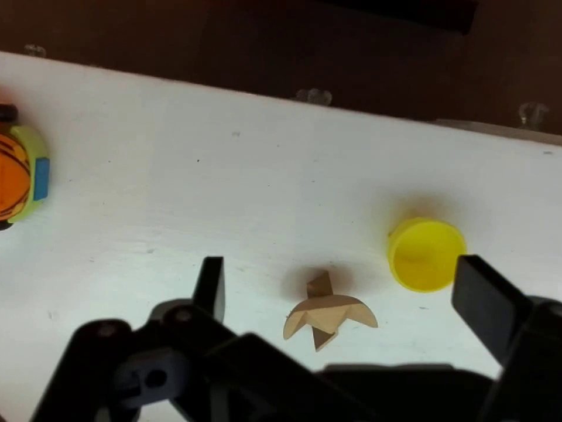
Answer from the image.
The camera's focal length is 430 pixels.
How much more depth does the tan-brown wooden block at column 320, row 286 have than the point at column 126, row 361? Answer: Estimated 25.9 cm.
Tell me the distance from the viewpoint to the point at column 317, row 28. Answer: About 111.3 cm from the camera.
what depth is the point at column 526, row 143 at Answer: That's 35.1 cm.
